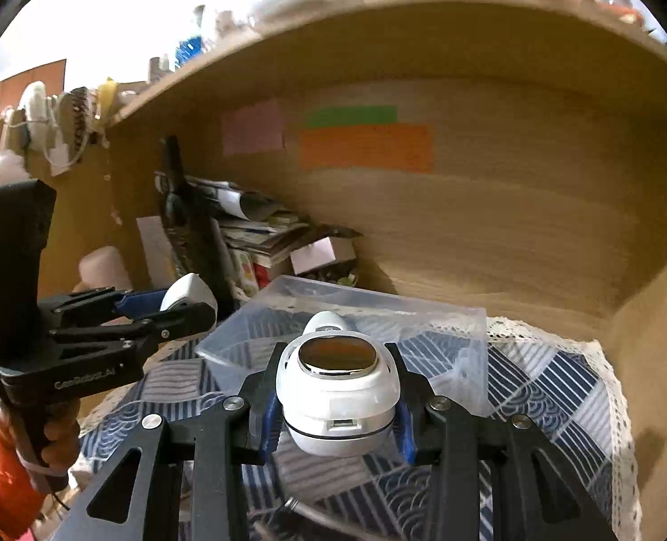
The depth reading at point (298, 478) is 7.2 inches.
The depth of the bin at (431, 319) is 11.7 inches.
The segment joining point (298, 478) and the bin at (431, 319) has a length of 8.5 inches.
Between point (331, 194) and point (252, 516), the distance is 16.3 inches.
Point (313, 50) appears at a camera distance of 7.1 inches.
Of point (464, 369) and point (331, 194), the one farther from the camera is point (331, 194).
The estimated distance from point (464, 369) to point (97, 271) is 20.3 inches.
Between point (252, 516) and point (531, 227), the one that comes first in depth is point (252, 516).
